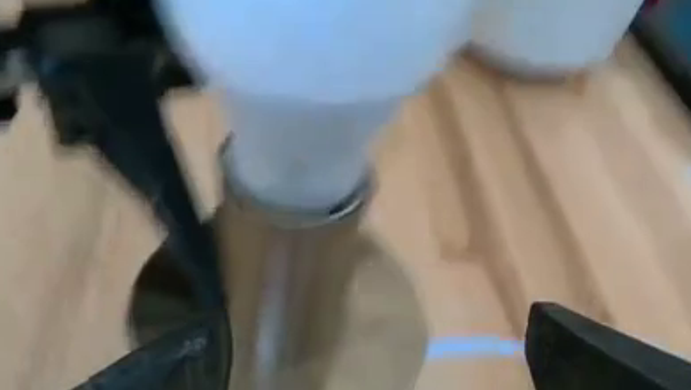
distant one of the spot at (45, 259), the bulb at (314, 15): The spot at (45, 259)
depth separation the spot at (349, 87) to the spot at (512, 263): 208 millimetres
depth of the spot at (475, 302): 298 millimetres
true distance the spot at (415, 277) to the bulb at (314, 15): 219 millimetres
